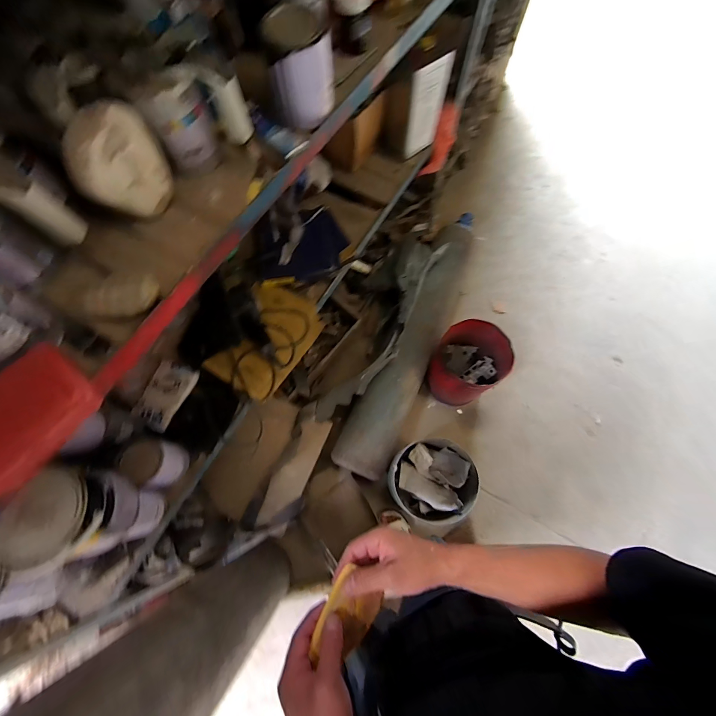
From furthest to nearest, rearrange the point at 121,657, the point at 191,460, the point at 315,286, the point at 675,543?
the point at 675,543 > the point at 315,286 > the point at 191,460 > the point at 121,657

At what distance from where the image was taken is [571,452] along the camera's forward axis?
138.7 centimetres

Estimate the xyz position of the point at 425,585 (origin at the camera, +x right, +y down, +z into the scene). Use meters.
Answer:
(0.072, 0.244, 0.350)

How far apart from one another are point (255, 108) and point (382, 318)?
96.6 centimetres

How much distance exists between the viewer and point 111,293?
17.26 inches

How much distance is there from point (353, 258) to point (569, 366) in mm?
1138

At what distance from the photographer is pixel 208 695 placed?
1.697ft

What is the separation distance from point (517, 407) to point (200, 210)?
4.607 feet

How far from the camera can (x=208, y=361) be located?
90.8cm

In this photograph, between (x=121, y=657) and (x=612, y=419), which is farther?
(x=612, y=419)

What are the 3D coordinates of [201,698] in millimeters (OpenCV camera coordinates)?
(-237, 516, 495)

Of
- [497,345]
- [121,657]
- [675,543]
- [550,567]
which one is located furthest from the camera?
[675,543]

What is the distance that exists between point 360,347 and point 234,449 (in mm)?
667

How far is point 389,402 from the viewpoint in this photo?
1180 millimetres

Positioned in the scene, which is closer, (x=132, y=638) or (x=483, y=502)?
(x=132, y=638)

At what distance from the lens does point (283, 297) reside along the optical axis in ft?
3.29

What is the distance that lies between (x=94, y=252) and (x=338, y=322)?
86.1 centimetres

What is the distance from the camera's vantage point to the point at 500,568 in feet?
1.23

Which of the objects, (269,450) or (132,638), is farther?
(269,450)

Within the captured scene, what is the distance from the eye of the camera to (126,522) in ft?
2.15

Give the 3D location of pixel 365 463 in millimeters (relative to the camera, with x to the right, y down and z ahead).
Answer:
(27, 367, 1132)

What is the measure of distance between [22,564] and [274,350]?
1.955ft

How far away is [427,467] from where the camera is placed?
46.37 inches
